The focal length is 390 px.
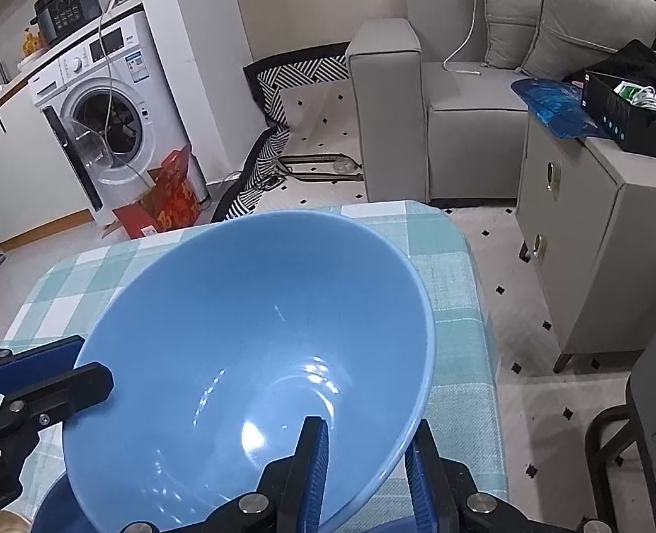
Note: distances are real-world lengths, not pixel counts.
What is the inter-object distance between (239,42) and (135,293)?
165.0 centimetres

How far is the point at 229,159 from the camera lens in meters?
1.42

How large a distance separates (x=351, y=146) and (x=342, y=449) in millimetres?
1588

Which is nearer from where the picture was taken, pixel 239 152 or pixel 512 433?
pixel 512 433

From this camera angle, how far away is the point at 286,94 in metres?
1.70

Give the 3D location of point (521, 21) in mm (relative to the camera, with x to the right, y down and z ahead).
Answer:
(625, -898, 1026)

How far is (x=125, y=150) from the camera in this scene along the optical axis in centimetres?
135.1

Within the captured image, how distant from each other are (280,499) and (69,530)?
0.24m

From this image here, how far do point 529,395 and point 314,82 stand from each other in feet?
5.09

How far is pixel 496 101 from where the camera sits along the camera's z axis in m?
0.94

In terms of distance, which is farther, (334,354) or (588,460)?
(588,460)

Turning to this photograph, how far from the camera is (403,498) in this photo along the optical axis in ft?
0.72

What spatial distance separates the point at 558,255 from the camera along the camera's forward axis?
62.6 cm

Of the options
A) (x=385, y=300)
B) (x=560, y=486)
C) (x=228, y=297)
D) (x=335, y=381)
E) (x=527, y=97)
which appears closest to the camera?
(x=385, y=300)

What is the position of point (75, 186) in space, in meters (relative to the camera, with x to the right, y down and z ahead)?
(-1.246, -0.449, 1.593)

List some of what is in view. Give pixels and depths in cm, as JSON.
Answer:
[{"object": "cabinet", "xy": [630, 228], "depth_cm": 40.2}, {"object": "washing machine", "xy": [107, 121], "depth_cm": 122.2}]

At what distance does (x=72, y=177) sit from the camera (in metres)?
1.55

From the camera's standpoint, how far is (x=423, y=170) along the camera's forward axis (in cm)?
108.1
